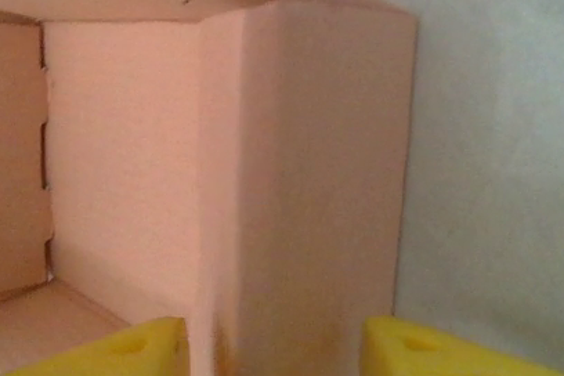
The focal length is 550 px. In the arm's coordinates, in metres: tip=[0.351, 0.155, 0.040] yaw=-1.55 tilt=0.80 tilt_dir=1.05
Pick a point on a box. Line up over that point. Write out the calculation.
Box: pixel (167, 109)
Where the gripper would land: (273, 344)
Gap right in the picture: about -0.058 m
Gap up in the picture: about 0.039 m
Picture right, in the arm's axes = (cos(yaw), sin(yaw)) = (cos(-1.55), sin(-1.55)) = (0.021, -1.000)
Picture up, in the arm's axes = (-sin(yaw), cos(yaw)) = (1.000, 0.021)
Move = gap right * picture right + gap up * picture up = -0.058 * (0.021, -1.000) + 0.039 * (1.000, 0.021) = (0.038, 0.059) m
New position = tip + move = (0.351, 0.155) + (0.038, 0.059) = (0.389, 0.214) m
Distance to move = sqrt(0.038^2 + 0.059^2) = 0.070 m
Lined up before the move (within 0.02 m)? 0.070 >= 0.02, so no
